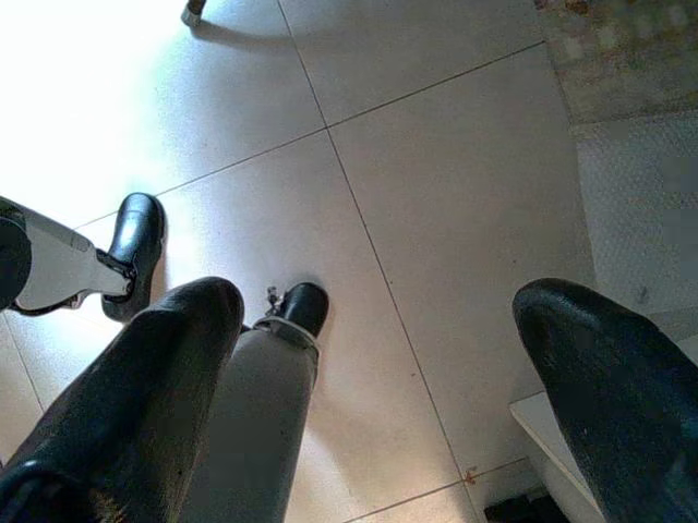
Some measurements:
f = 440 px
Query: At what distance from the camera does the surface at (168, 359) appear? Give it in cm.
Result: 6.7
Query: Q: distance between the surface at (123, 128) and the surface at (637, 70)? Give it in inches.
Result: 28.9
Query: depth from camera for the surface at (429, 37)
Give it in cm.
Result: 61.1
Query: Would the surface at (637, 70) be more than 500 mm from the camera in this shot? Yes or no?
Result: yes
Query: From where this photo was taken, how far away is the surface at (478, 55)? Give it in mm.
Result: 614
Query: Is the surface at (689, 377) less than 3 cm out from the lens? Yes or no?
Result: no
